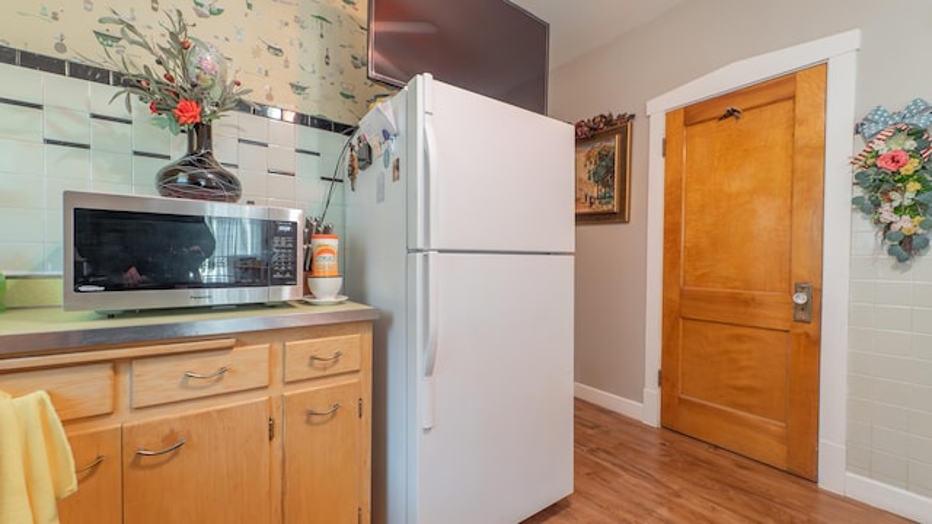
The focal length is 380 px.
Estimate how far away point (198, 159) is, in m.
1.279
